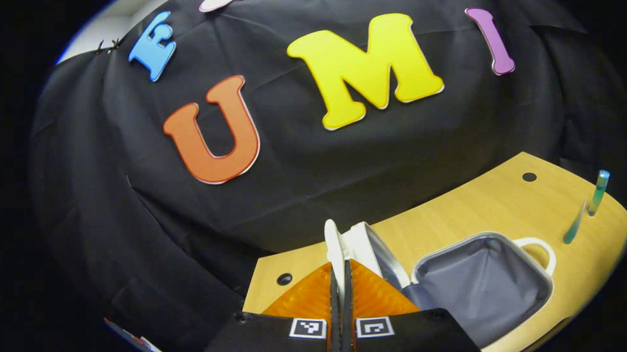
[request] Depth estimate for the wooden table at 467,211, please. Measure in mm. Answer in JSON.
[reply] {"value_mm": 433}
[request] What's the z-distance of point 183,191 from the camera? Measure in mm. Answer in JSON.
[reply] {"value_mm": 535}
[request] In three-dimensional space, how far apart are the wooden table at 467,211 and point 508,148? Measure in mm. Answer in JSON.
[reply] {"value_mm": 305}
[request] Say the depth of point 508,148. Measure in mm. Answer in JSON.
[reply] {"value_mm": 435}
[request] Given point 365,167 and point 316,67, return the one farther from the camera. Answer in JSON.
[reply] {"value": "point 365,167"}
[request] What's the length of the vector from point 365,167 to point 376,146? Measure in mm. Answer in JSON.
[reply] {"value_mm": 65}
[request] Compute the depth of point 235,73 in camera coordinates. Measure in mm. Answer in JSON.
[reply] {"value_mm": 427}
